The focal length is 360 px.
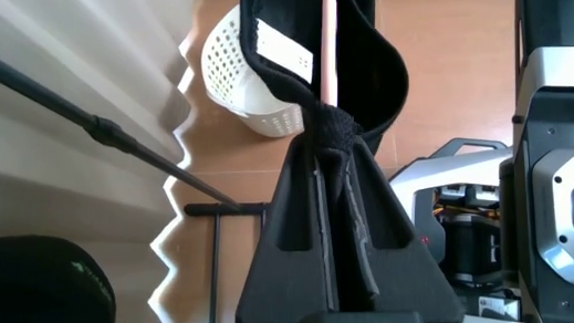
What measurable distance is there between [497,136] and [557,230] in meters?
1.021

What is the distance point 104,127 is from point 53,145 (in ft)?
0.916

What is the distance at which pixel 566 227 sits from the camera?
34.8 centimetres

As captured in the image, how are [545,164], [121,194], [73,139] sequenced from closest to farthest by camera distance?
[545,164] < [73,139] < [121,194]

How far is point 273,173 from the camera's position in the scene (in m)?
1.325

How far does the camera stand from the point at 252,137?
4.535 feet

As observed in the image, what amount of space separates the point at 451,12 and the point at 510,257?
1.244 meters

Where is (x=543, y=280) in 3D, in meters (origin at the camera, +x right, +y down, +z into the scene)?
(0.262, 0.122, 0.353)

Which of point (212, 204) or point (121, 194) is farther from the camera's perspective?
point (212, 204)

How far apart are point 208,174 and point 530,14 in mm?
1144

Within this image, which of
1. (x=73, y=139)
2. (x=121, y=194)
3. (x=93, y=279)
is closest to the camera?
(x=93, y=279)

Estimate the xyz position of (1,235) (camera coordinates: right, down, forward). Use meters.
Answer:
(-0.482, 0.124, 0.616)

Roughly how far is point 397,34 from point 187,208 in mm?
1055

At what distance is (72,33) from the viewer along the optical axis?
707mm

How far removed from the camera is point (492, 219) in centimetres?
96.5

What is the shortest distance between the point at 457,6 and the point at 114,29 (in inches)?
49.72

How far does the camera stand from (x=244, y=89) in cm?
136.9

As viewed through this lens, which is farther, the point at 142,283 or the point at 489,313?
the point at 142,283

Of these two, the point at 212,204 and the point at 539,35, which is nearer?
the point at 539,35

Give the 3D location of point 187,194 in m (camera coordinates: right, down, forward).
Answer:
(-0.365, 0.119, 1.331)

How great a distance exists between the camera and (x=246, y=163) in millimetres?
1357

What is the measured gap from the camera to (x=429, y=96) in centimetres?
132.0

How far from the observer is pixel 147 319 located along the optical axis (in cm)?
115.1
